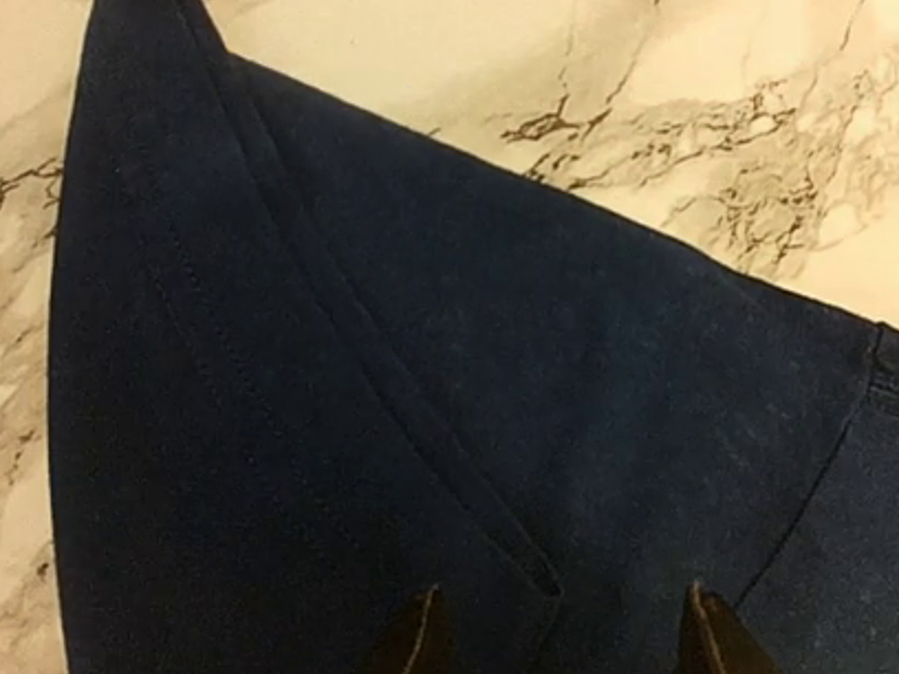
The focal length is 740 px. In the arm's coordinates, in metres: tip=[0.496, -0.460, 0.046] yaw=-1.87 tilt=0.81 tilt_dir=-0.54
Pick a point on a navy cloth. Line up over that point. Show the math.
Navy cloth: pixel (364, 371)
Where the gripper would land: (529, 607)
Offset right in the picture ~ -0.029 m
Offset up in the picture ~ 0.040 m
Picture right, in the arm's axes = (cos(yaw), sin(yaw)) = (cos(-1.87), sin(-1.87)) = (-0.295, -0.956)
Picture up, in the arm's axes = (-sin(yaw), cos(yaw)) = (0.956, -0.295)
Move = offset right * picture right + offset up * picture up = -0.029 * (-0.295, -0.956) + 0.040 * (0.956, -0.295) = (0.047, 0.016) m
Target = tip + move = (0.496, -0.460) + (0.047, 0.016) = (0.543, -0.444) m
Distance to move = sqrt(0.047**2 + 0.016**2) = 0.050 m
Lined up to begin with (within 0.02 m)? 0.050 >= 0.02, so no
